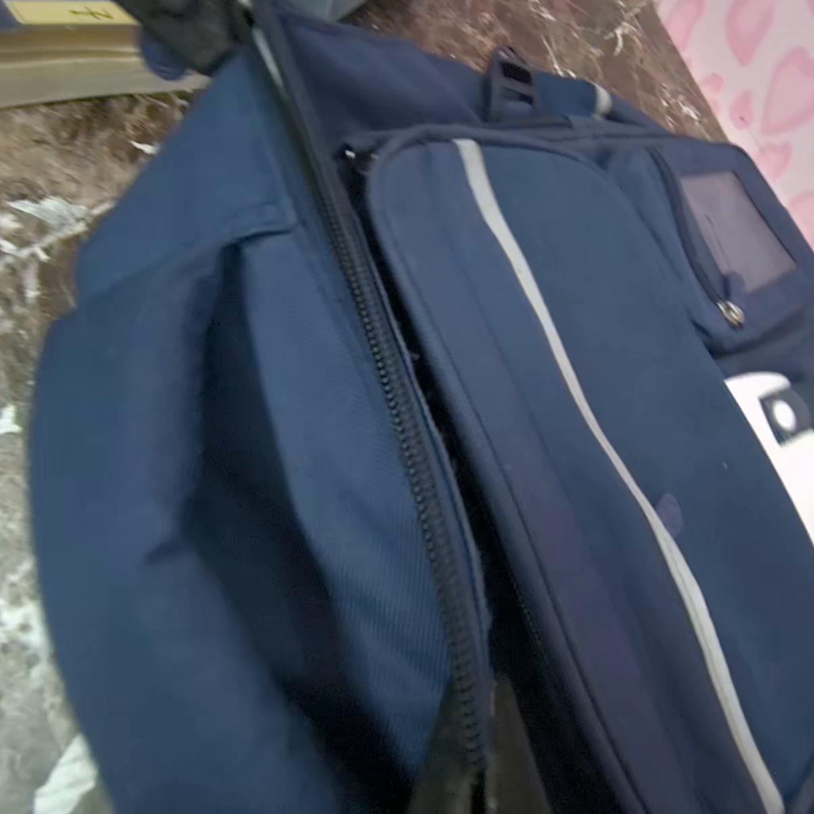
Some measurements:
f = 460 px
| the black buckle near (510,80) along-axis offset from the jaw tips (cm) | 21.3 |
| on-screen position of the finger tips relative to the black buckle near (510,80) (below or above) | below |
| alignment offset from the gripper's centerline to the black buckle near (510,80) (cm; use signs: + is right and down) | +2.2, -12.3 |
